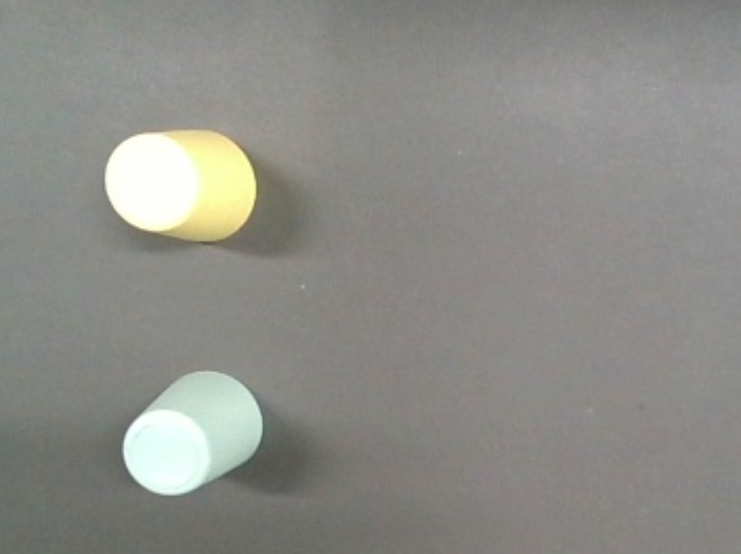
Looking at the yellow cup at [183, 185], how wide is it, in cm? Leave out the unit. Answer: 6.5
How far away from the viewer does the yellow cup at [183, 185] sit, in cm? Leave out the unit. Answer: 47.4
